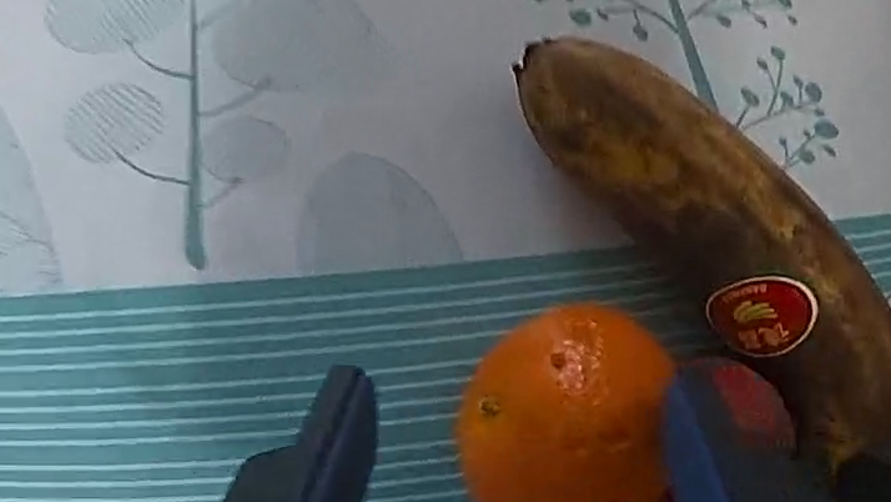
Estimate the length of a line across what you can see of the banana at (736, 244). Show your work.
Physical span ≈ 3.2 cm
Edge pixels: (686, 288), (800, 189)
Span in pixels = √((800 − 686)² + (288 − 189)²) = 151 px
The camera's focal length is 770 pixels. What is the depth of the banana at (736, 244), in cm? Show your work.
Distance from the camera = focal length × physical span / span in pixels = 770 × 3.2 / 151 = 16.3 cm
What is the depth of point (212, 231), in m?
0.16
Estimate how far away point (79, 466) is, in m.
0.14
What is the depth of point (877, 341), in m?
0.15
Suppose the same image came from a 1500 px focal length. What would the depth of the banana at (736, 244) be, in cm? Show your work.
Distance from the camera = focal length × physical span / span in pixels = 1500 × 3.2 / 151 = 31.8 cm
